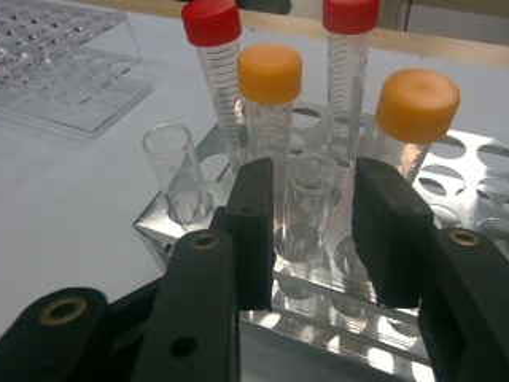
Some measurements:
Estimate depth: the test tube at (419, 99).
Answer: 8.9 centimeters.
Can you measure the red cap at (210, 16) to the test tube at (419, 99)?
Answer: 7.8 centimeters.
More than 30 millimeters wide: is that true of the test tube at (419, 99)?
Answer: Nope.
